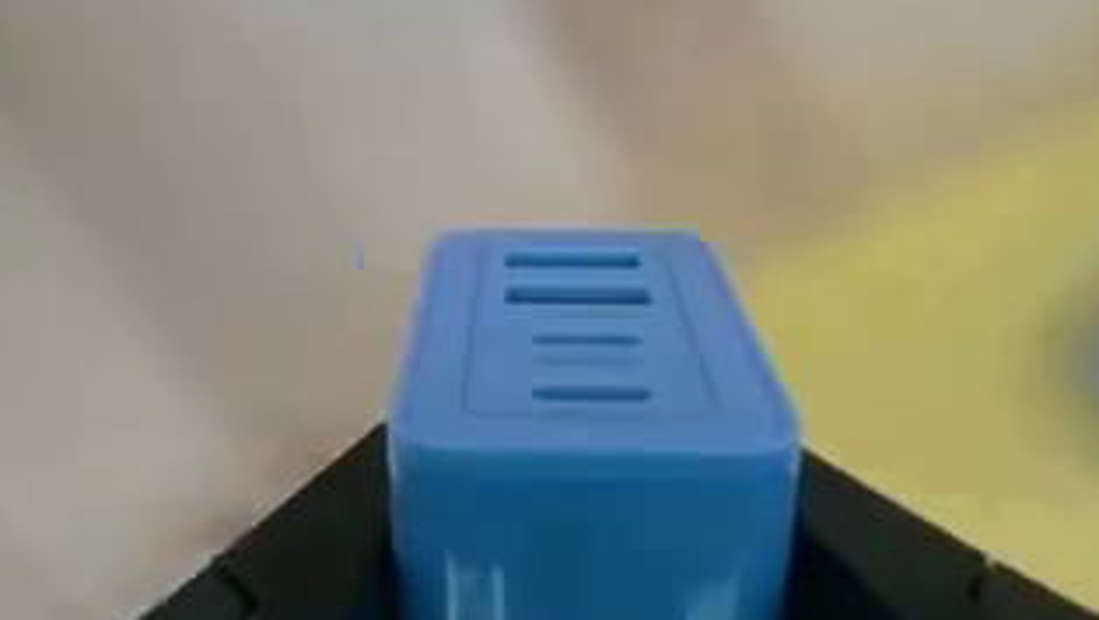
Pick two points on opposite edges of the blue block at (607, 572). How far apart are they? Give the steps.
Actual span: about 2.5 cm
Edges: (400, 572), (785, 572)
Apparent span = 785 - 400 = 385 px
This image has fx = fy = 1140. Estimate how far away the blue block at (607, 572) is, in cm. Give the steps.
Distance = focal length * actual span / apparent span = 1140 * 2.5 / 385 = 7.4 cm
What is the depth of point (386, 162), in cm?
21.5
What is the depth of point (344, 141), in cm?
21.2
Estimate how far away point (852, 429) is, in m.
0.264
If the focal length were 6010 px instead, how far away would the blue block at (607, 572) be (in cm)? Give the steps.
Distance = focal length * actual span / apparent span = 6010 * 2.5 / 385 = 39.0 cm
